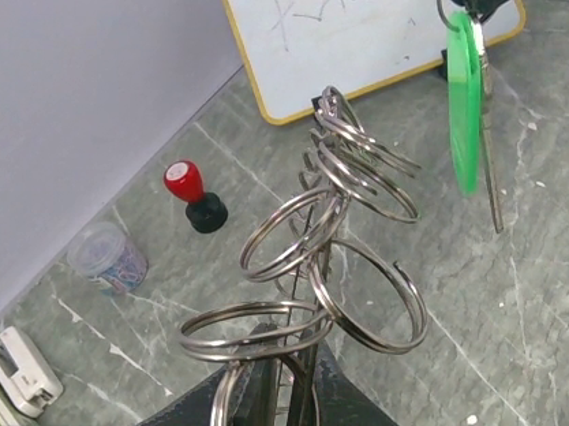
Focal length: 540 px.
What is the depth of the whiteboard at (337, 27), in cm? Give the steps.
Real span: about 22.1 cm
Edge pixels: (237, 39), (438, 17)
Span in the image = sqrt((438 - 237)^2 + (39 - 17)^2) = 202 px
Distance from the camera = focal length * real span / span in the image = 540 * 22.1 / 202 = 59.1 cm
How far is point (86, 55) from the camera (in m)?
0.58
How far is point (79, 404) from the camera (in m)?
0.50
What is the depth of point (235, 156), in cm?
62.5
